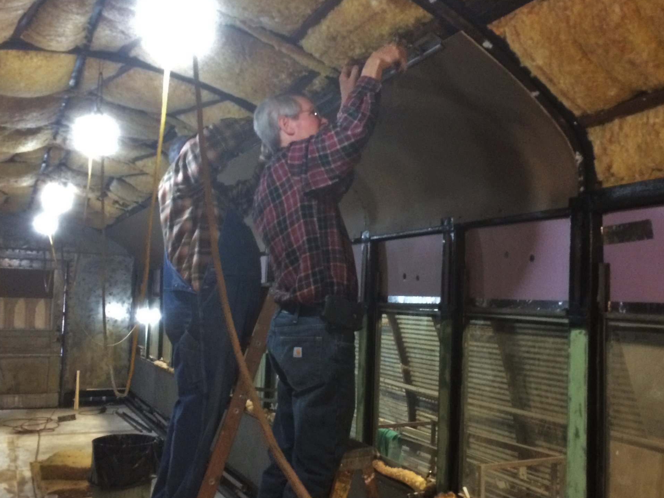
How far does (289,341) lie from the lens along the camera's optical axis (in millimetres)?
1879

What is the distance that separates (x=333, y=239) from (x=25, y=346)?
26.0 feet

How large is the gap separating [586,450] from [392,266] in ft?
4.56

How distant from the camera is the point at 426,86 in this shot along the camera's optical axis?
2237 millimetres

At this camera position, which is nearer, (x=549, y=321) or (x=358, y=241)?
(x=549, y=321)

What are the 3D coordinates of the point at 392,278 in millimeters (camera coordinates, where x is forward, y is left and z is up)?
(3035, -319, -153)

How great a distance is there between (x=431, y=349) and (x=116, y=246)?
7362mm

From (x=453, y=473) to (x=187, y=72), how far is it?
2.22 metres

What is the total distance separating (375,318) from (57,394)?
23.2ft

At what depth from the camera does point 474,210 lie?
247 cm

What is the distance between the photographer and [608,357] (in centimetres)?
192

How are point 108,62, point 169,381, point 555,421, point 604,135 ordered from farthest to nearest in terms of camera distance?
point 169,381, point 108,62, point 555,421, point 604,135

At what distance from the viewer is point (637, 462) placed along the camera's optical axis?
190cm

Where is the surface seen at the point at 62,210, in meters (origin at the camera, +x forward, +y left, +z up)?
(7.04, 3.13, 0.44)

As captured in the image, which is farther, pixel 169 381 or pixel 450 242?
pixel 169 381

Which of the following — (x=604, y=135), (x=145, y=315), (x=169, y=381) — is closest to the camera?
(x=604, y=135)

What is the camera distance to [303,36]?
2224 mm

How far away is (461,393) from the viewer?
255 cm

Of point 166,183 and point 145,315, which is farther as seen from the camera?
point 145,315

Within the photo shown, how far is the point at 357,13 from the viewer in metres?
1.97

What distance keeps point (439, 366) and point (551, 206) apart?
0.93 m

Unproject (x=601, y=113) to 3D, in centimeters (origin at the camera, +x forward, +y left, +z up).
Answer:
(182, -85, 43)

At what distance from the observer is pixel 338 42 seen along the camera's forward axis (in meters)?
2.17
